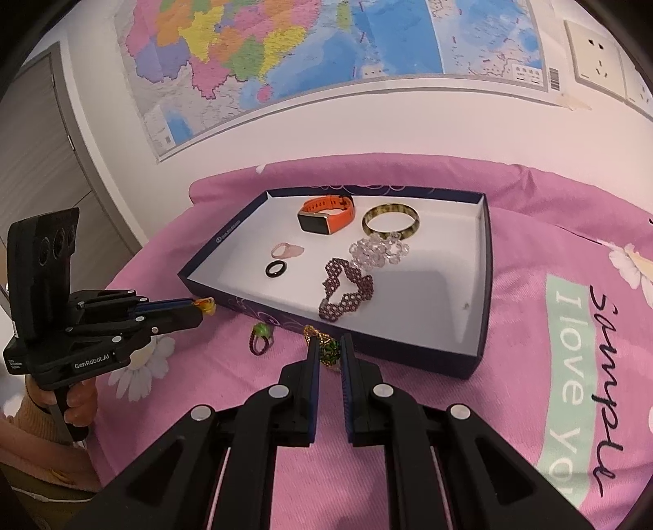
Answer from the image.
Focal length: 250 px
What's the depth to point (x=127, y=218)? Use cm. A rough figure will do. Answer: 107 cm
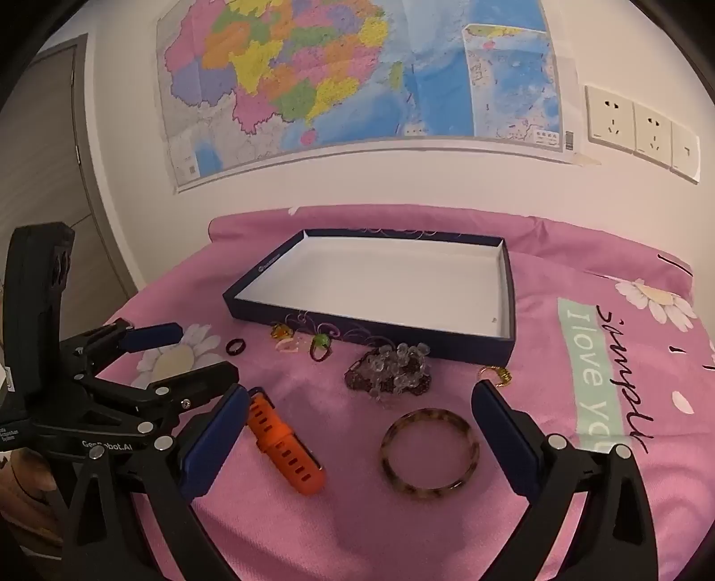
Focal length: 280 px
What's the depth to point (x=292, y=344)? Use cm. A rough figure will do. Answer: 25 cm
